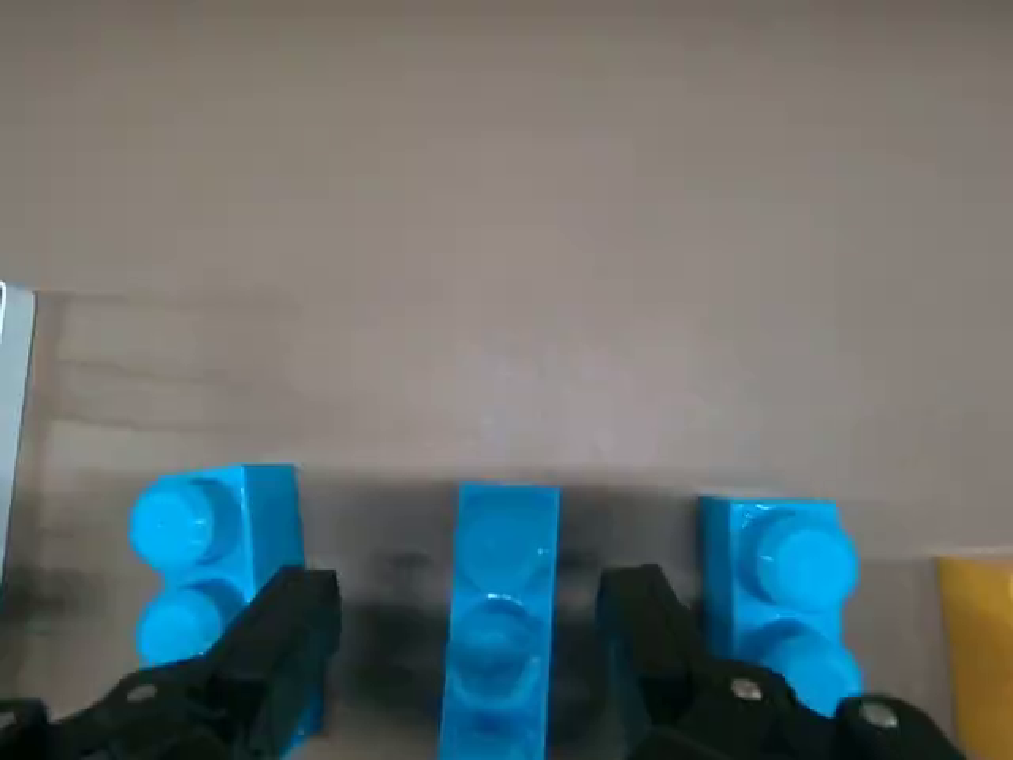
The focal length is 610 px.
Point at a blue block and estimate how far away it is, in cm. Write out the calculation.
Pixel: (508, 523)
Edges: (449, 620), (551, 626)
Span in the image = sqrt((551 - 449)**2 + (626 - 620)**2) = 102 px
True span ~ 2.9 cm
Depth = focal length * true span / span in the image = 610 * 2.9 / 102 = 17.3 cm
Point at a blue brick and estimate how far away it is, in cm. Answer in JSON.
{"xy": [216, 531], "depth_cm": 17.9}
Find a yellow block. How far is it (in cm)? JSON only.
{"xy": [975, 585], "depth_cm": 19.3}
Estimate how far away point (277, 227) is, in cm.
24.4
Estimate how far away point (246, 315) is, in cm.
24.0
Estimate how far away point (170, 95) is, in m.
0.254
